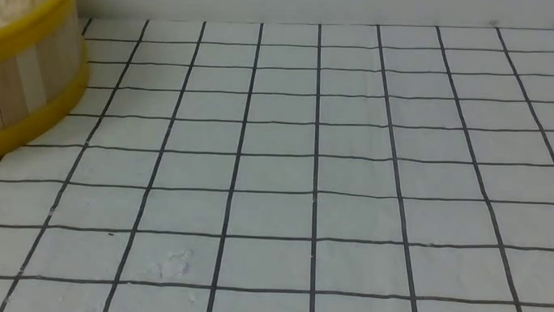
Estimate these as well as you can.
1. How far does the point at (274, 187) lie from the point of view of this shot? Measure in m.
The depth is 0.434 meters.
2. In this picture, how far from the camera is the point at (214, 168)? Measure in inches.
That's 17.7 inches.
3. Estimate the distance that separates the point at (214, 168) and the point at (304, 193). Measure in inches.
Straight line: 2.4 inches.
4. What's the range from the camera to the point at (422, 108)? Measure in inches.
The point at (422, 108) sits about 20.1 inches away.
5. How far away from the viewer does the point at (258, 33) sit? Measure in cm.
Approximately 61.1 centimeters.
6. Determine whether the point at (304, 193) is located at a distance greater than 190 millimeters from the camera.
Yes.
